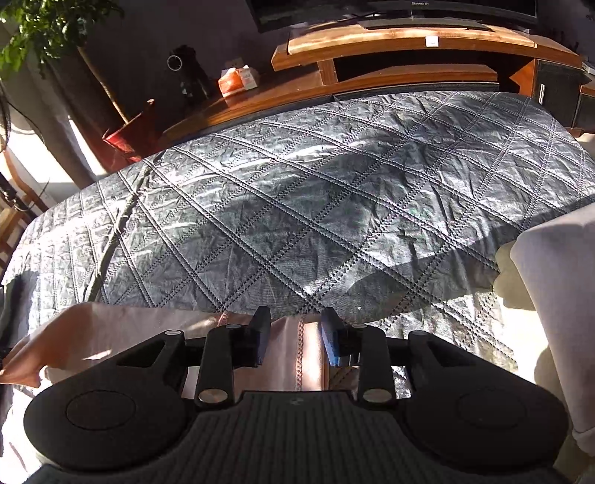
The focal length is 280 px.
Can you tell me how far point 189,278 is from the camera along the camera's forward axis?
0.225m

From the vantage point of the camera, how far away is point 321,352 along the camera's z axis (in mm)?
144

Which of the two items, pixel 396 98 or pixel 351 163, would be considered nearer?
pixel 351 163

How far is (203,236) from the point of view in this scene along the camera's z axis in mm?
250

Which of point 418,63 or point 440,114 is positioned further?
point 418,63

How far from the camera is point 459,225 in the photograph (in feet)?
0.596

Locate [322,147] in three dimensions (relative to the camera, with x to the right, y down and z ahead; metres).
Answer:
(0.026, -0.107, 0.279)

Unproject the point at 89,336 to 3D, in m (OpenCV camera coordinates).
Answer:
(-0.195, 0.082, 0.198)

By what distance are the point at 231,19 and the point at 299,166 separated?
92.3cm

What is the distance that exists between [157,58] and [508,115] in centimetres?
115.1

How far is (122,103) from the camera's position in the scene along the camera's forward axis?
0.804 m

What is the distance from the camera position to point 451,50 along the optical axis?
0.613 metres

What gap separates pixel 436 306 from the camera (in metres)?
0.154

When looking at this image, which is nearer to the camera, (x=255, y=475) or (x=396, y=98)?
(x=255, y=475)

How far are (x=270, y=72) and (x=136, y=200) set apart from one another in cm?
82.6

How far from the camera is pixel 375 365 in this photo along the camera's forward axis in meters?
0.069

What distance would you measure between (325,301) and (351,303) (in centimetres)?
1.7

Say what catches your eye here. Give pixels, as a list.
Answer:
- leafy plant [44,29]
- pale cloth mass [550,298]
